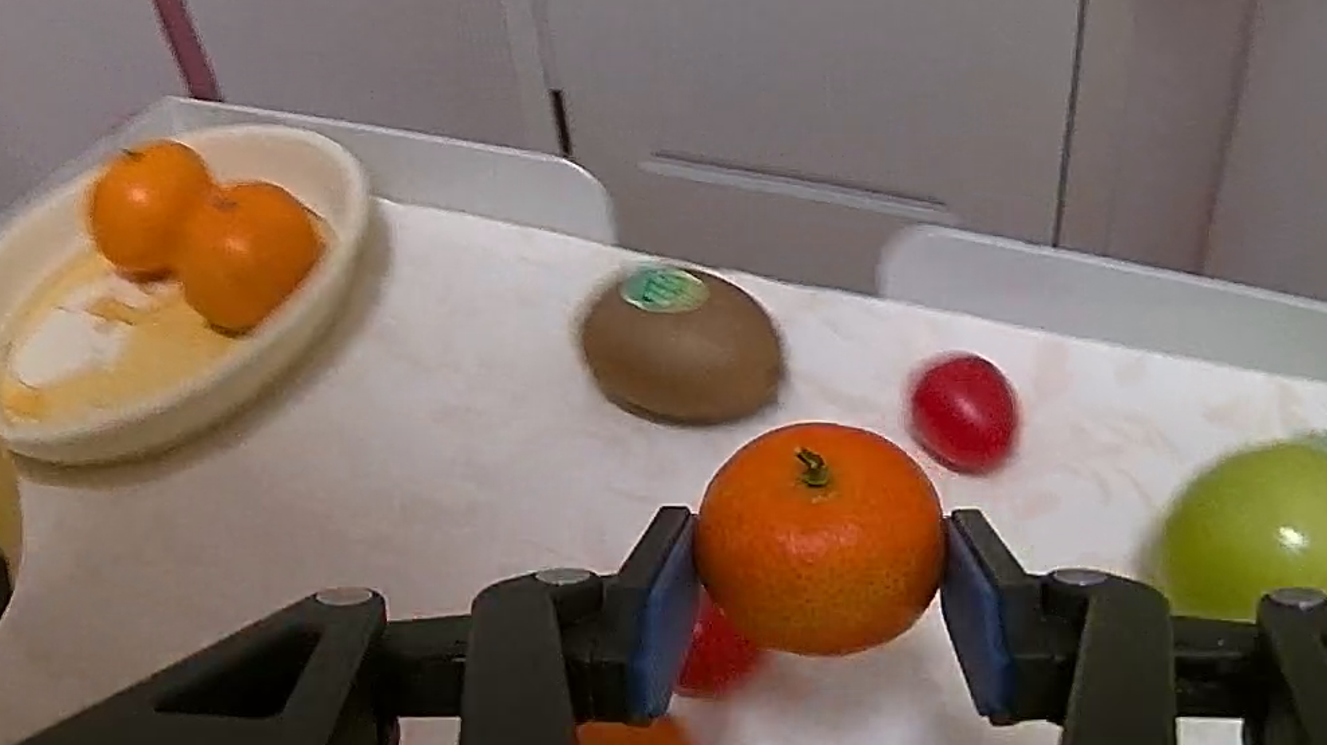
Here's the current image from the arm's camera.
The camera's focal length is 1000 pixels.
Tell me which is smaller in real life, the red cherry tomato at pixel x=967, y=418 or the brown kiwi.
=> red cherry tomato
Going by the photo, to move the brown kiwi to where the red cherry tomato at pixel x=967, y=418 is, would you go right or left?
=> right
